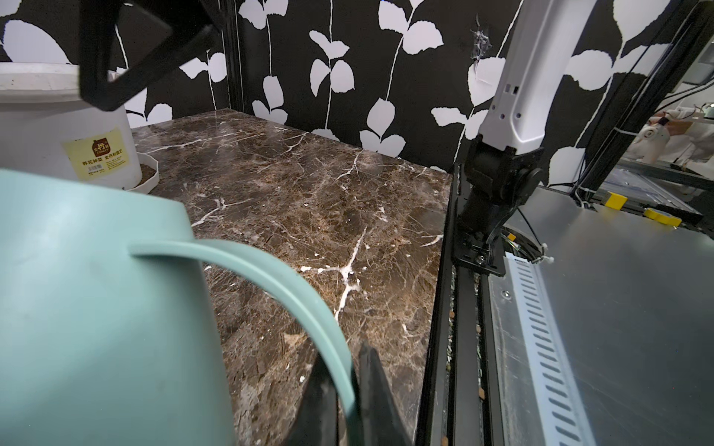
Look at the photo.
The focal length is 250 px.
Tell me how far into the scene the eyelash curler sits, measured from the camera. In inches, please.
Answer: not in the image
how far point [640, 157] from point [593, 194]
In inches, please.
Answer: 7.4 in
